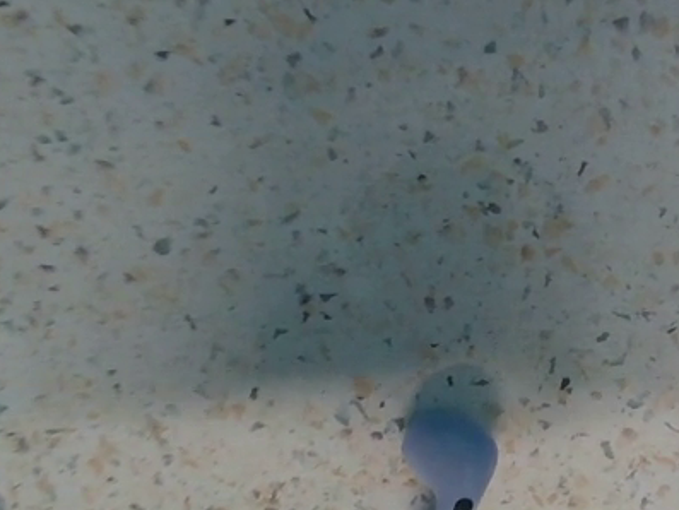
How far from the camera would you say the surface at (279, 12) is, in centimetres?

Roughly 12.1 cm

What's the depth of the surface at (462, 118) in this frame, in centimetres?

Roughly 11.8 cm

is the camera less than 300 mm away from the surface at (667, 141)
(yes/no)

Yes

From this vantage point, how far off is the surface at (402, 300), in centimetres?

Roughly 12.0 cm

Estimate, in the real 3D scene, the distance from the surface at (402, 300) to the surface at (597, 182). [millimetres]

Roughly 40 mm

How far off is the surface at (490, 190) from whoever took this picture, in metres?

Roughly 0.117 m

